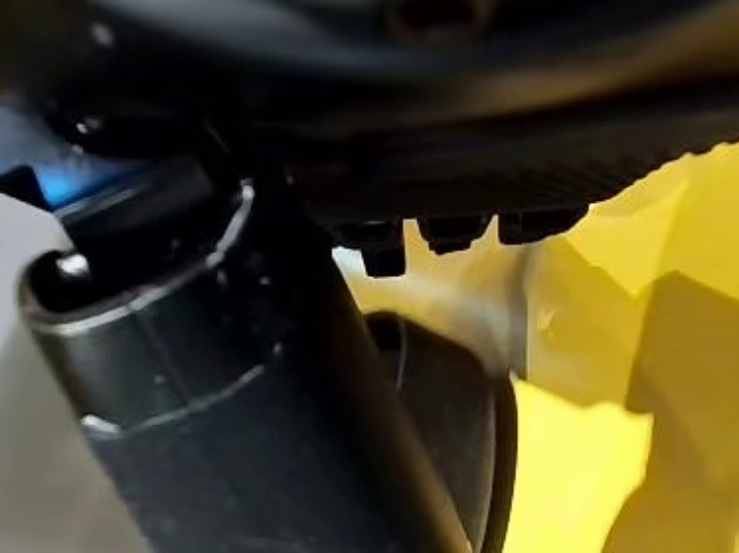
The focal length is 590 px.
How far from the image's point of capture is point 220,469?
0.06 meters

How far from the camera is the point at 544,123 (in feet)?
0.21

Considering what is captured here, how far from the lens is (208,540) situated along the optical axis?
0.206 ft

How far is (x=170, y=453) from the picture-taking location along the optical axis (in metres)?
0.06

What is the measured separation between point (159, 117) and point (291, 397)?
1.10 inches

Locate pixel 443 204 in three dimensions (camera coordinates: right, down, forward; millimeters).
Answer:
(10, -9, 78)

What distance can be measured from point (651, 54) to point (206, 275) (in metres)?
0.04

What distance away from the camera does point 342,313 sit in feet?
0.21

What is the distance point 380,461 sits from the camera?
0.06m

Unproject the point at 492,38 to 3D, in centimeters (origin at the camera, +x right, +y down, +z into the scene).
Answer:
(1.1, -2.0, 5.5)

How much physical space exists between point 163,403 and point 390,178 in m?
0.04

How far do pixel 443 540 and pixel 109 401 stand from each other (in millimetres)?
41

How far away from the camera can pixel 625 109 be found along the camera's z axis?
6.3cm

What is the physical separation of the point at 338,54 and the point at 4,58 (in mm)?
28

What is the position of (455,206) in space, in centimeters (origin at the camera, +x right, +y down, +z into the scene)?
(1.1, -0.9, 7.9)

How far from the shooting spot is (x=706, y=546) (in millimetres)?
105

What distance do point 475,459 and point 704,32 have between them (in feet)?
0.34

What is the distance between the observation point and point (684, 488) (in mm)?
112
